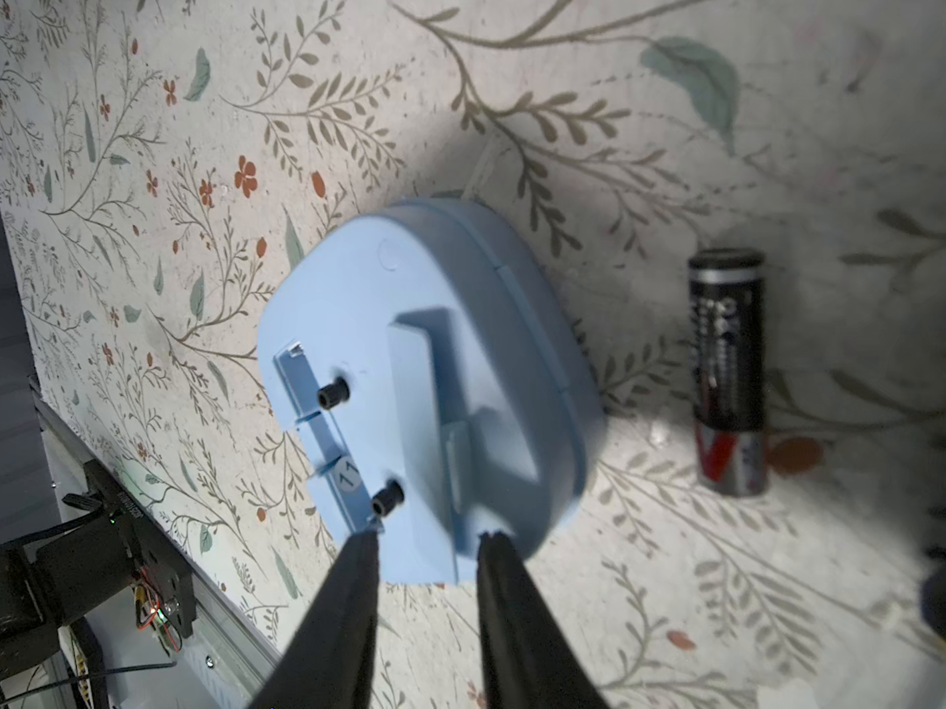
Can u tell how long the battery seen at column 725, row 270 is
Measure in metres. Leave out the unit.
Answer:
0.048
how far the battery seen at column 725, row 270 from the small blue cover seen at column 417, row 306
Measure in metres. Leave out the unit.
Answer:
0.062
